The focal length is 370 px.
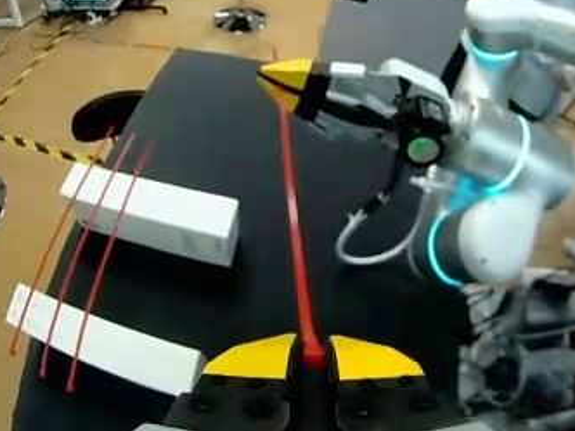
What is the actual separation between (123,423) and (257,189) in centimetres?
45.9

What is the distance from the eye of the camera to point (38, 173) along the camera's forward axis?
1.497 metres

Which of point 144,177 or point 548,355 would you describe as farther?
point 548,355

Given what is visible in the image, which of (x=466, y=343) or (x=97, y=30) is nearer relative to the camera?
(x=466, y=343)

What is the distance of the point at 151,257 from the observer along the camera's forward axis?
57.3cm

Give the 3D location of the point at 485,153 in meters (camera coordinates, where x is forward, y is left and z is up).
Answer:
(0.348, -0.211, 0.064)

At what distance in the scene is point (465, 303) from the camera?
1228 mm

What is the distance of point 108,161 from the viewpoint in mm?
651

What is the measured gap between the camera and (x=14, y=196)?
1420 millimetres

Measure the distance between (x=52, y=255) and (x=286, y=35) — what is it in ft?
6.234

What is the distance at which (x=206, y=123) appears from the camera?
0.728 metres

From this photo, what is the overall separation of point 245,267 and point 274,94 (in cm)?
32.1

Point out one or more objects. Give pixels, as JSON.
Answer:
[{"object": "thin red tape", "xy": [297, 222]}]

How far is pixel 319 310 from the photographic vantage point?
56.2 cm

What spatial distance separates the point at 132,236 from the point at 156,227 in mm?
82

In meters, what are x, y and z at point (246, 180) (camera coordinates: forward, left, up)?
(0.669, 0.075, 0.063)

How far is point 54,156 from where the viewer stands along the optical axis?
1.551m

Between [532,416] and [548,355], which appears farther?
[548,355]
